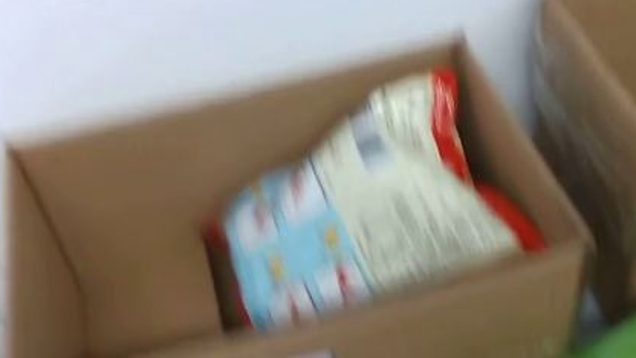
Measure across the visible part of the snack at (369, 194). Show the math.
Physical size ≈ 17.3 cm
Edge pixels: (224, 240), (466, 164)
Size in pixels = √((466 - 224)² + (240 - 164)²) = 254 px
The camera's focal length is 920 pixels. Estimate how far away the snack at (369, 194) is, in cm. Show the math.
Distance from the camera = focal length × physical size / size in pixels = 920 × 17.3 / 254 = 62.7 cm
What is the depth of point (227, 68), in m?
0.622
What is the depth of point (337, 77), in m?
0.620
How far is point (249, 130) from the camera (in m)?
0.633
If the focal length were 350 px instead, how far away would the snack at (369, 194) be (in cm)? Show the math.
Distance from the camera = focal length × physical size / size in pixels = 350 × 17.3 / 254 = 23.8 cm
